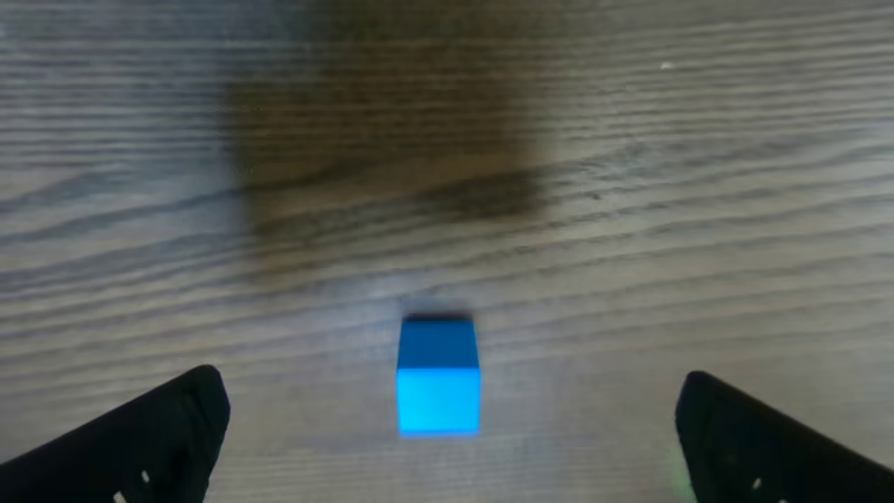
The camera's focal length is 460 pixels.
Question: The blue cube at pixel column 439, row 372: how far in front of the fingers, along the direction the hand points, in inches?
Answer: 1.3 in

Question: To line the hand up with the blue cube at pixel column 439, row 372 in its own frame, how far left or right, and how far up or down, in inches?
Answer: left 0.1 in, down 0.9 in

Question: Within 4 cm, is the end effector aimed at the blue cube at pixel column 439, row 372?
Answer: yes

